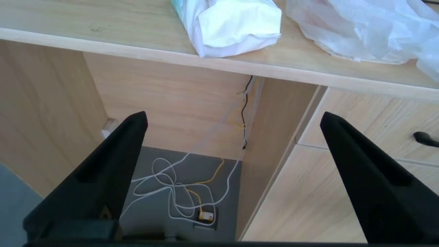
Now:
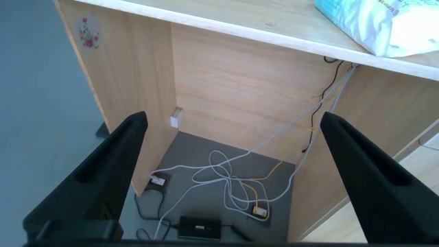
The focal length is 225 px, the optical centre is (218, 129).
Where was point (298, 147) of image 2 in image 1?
[238, 145]
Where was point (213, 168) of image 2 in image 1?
[156, 177]
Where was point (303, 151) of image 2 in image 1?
[243, 147]
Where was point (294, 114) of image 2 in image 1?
[226, 112]
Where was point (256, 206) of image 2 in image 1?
[202, 211]
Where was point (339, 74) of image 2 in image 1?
hidden
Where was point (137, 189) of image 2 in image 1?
hidden
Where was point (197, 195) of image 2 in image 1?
[139, 209]
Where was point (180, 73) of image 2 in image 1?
[99, 82]
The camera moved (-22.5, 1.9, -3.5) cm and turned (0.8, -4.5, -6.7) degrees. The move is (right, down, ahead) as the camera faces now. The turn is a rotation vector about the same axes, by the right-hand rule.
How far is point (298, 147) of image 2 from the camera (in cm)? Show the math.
Same point in image 1: (238, 145)
Lens distortion: small
Without the rotation = (238, 145) rotated by (-0.8, 4.5, 6.7) degrees = (254, 152)
Disparity in x = 254 - 298 = -44 px
Pixels from centre = 254 - 218 = 36 px
Depth = (focal length × move right - pixels from centre × move ahead) / disparity = (225 × (-22.5) - 36 × (-3.5)) / (-44) = (-5062.5 - (-126)) / (-44) = -4936.5 / (-44) = 112.2 cm
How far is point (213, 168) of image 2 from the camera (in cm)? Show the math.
Same point in image 1: (156, 177)
Lens distortion: small
Without the rotation = (156, 177) rotated by (-0.8, 4.5, 6.7) degrees = (169, 173)
Disparity in x = 169 - 213 = -44 px
Pixels from centre = 169 - 218 = -49 px
Depth = (focal length × move right - pixels from centre × move ahead) / disparity = (225 × (-22.5) - (-49) × (-3.5)) / (-44) = (-5062.5 - 171.5) / (-44) = -5234 / (-44) = 119.0 cm
